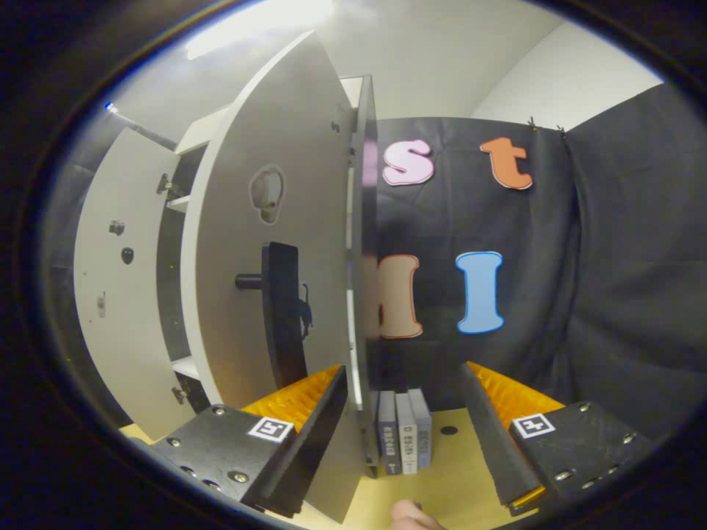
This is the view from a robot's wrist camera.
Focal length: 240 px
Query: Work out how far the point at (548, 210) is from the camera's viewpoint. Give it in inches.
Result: roughly 23.6 in
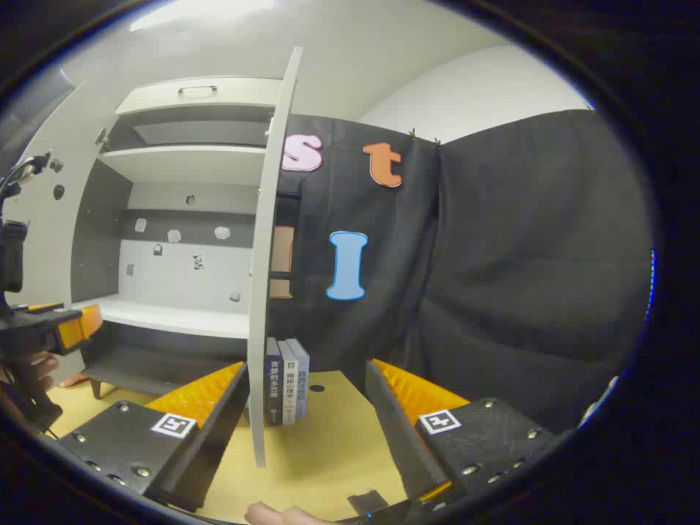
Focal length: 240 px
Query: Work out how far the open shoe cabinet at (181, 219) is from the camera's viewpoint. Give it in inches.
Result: roughly 23.0 in
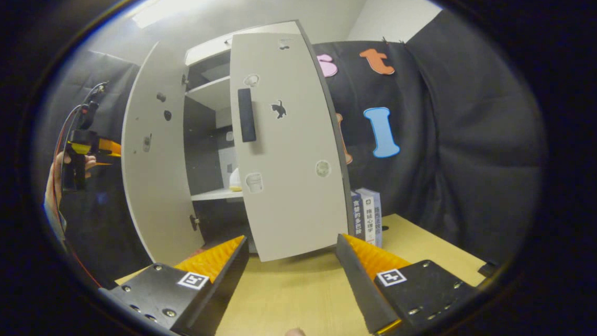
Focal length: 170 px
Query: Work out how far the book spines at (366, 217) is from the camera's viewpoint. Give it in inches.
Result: roughly 19.2 in
